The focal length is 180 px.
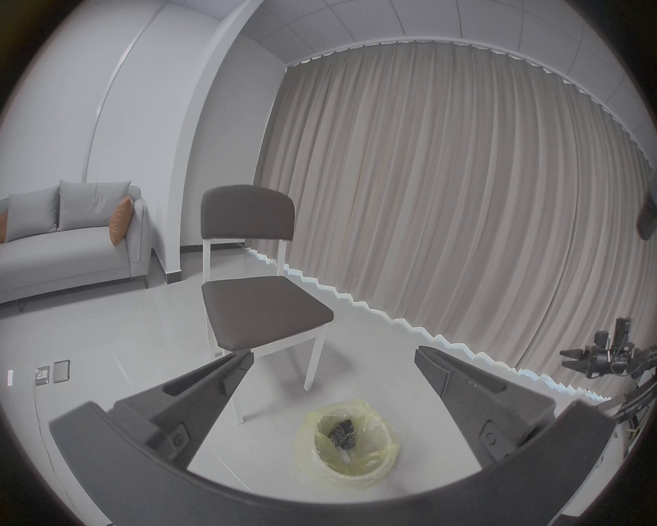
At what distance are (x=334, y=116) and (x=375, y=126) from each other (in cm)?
53.2

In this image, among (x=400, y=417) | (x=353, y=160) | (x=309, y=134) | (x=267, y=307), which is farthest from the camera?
(x=309, y=134)

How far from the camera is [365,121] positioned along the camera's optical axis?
140.9cm

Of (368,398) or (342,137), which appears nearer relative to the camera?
(368,398)

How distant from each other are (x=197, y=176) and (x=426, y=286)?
2.609 m

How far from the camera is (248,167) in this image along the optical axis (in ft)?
6.873

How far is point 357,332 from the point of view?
1.242 m

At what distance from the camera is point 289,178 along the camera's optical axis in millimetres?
1953

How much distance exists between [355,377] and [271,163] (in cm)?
243.9

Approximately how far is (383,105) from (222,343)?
205.5cm

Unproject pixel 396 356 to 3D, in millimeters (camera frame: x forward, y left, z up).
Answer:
(1054, -445, -611)

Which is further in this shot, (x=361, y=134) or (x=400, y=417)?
(x=361, y=134)

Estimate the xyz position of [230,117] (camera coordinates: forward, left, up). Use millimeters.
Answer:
(1594, 1211, 1805)

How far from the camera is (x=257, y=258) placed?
227.3cm

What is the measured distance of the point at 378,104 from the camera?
4.331ft

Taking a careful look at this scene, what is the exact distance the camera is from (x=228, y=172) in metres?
1.903

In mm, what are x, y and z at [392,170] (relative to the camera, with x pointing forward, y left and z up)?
(1332, -531, 793)

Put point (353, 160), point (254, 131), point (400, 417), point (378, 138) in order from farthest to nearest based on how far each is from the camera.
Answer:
point (254, 131), point (353, 160), point (378, 138), point (400, 417)

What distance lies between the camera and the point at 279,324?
47.4 centimetres

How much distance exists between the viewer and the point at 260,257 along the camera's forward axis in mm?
2342

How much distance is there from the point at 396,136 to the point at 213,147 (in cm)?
199.0

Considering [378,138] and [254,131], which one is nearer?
[378,138]

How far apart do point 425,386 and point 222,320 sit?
108.3 centimetres
